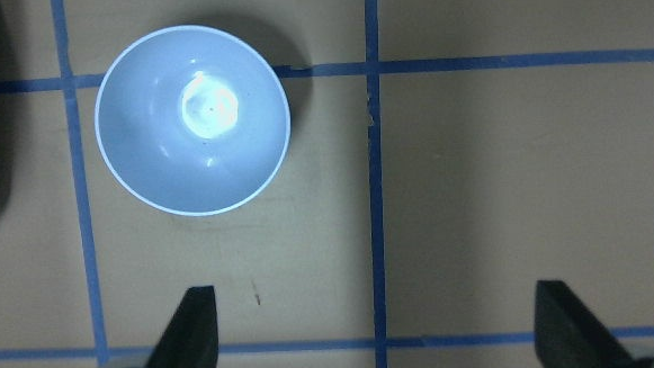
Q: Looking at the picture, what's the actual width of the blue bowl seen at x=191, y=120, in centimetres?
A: 13.6 centimetres
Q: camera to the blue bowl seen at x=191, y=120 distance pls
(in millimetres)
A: 413 millimetres
